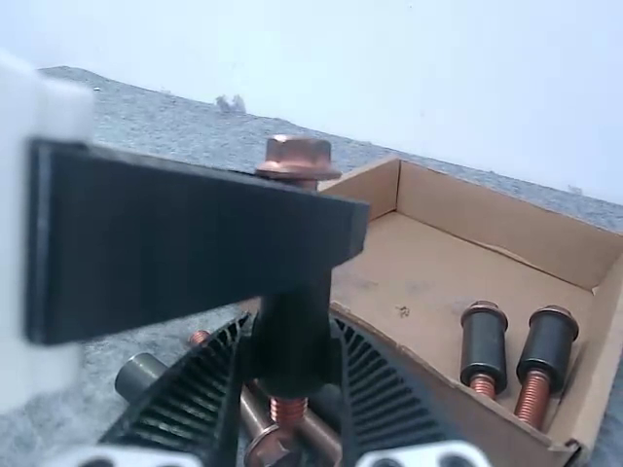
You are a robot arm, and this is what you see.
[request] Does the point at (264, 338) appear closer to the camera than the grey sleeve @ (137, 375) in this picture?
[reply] yep
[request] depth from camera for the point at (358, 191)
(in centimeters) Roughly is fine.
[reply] 28
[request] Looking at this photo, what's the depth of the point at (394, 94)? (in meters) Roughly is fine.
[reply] 0.42
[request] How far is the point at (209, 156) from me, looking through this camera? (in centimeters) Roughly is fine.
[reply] 39
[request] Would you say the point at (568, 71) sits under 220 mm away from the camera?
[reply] nope
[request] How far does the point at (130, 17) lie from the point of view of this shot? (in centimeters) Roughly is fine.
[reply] 53
